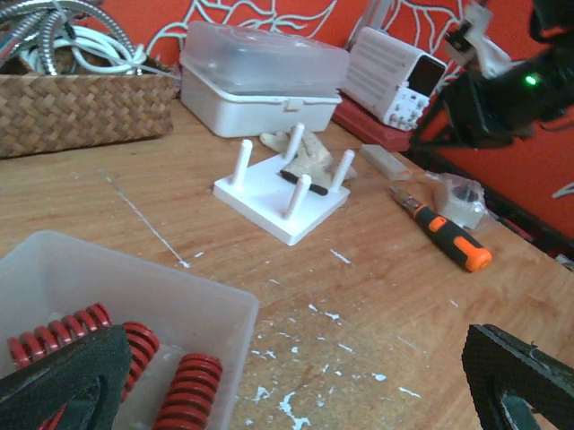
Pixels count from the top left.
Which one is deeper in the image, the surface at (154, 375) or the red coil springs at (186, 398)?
the surface at (154, 375)
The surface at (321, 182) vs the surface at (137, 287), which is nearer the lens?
the surface at (137, 287)
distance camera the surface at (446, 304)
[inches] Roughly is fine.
15 inches
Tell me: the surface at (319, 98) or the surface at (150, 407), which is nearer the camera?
the surface at (150, 407)
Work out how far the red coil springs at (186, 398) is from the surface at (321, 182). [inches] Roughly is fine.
13 inches
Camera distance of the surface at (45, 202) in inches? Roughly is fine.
13 inches
